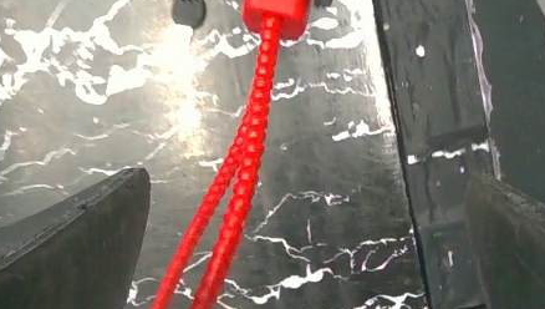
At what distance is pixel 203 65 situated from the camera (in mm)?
380

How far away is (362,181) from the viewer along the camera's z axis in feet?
1.252

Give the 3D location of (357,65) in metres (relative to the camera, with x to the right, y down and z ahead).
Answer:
(0.061, -0.063, 0.377)

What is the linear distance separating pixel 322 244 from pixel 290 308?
0.050 metres

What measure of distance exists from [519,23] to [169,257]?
30.0 centimetres

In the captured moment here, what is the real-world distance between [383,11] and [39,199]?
0.907 feet

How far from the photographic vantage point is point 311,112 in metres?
0.380

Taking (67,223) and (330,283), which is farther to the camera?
(330,283)

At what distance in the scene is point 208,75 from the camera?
1.249ft

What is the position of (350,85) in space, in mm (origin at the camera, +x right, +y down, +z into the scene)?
(56, -49, 378)

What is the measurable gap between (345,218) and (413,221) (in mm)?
49

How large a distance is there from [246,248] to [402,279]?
0.371 feet

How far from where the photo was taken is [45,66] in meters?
0.384

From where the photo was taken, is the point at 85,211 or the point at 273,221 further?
the point at 273,221

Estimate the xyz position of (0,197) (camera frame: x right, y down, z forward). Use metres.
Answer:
(-0.188, 0.029, 0.390)

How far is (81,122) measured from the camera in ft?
1.265

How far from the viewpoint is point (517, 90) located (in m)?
0.374

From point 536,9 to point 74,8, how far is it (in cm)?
33.1

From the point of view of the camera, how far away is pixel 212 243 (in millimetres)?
387

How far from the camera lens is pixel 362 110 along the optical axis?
14.91 inches
